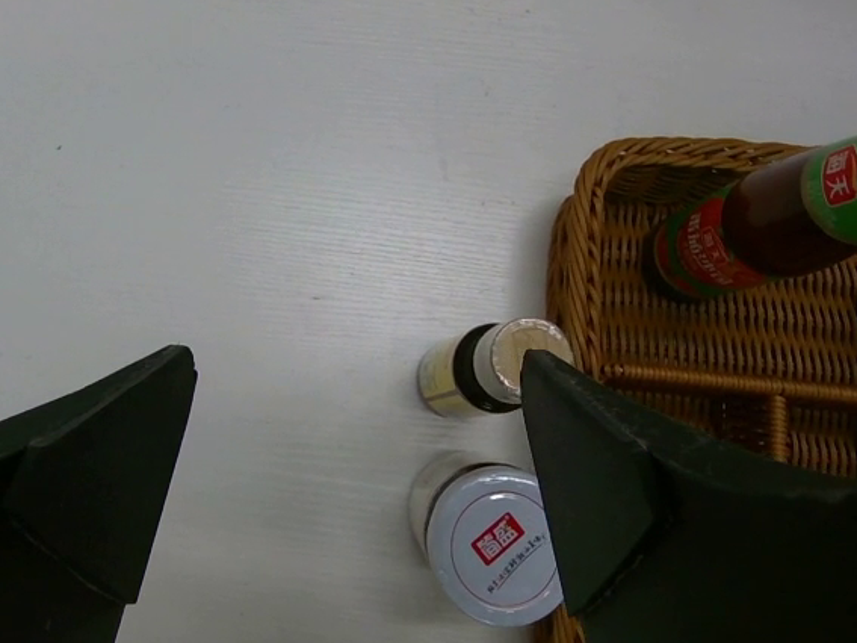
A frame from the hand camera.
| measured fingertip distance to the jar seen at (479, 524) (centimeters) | 12.6 |
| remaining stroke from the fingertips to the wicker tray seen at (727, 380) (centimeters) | 6.9 |
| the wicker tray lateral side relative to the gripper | right |
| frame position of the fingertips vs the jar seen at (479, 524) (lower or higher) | higher |
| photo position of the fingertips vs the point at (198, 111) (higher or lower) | lower |
